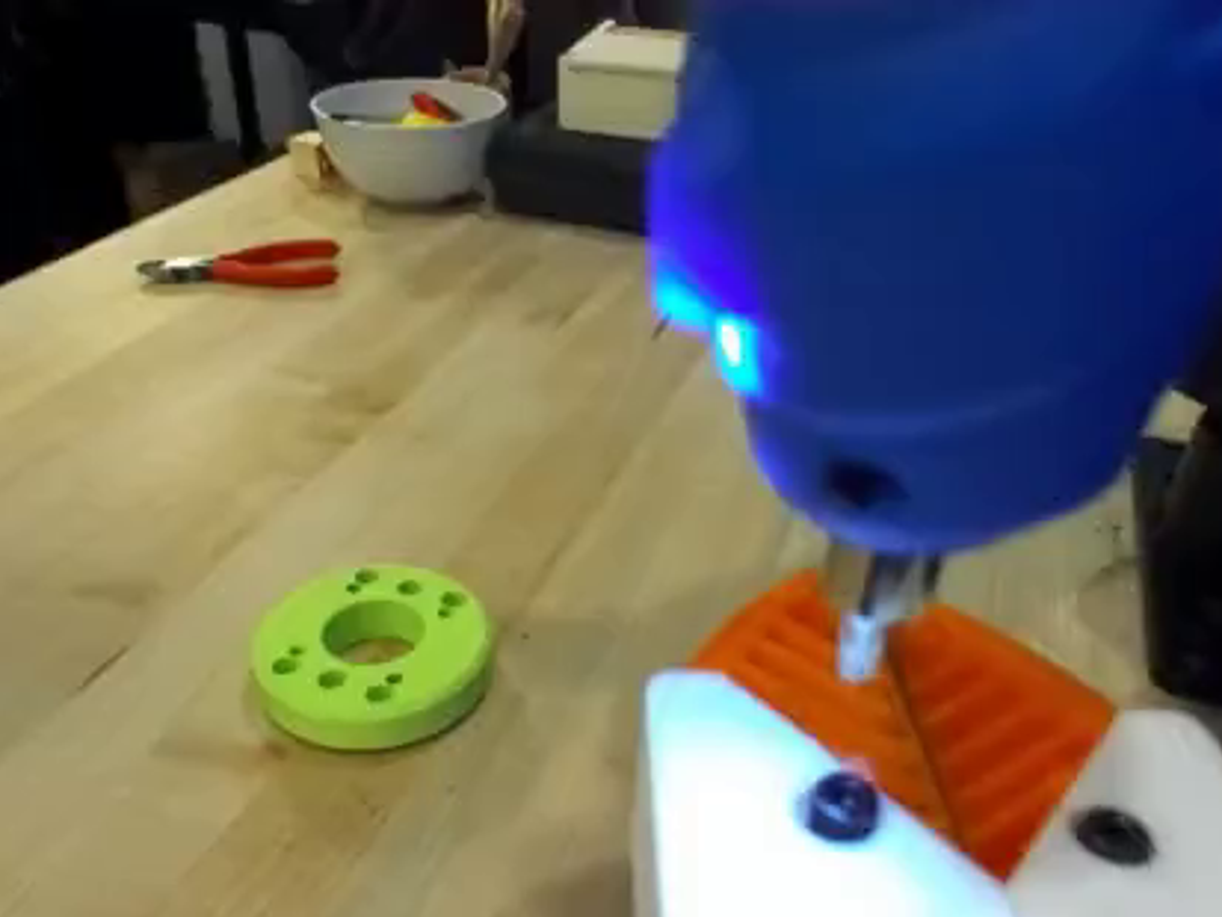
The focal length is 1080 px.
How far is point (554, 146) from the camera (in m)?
0.808
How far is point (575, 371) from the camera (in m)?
0.628
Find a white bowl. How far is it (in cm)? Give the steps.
Position in the image: (406, 134)
Edge pixels: (323, 141), (486, 141)
Size in pixels = 486 - 323 = 163 px
Real size: about 12.1 cm
Depth = focal length * real size / size in pixels = 1080 * 12.1 / 163 = 80.2 cm
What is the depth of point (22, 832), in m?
0.348
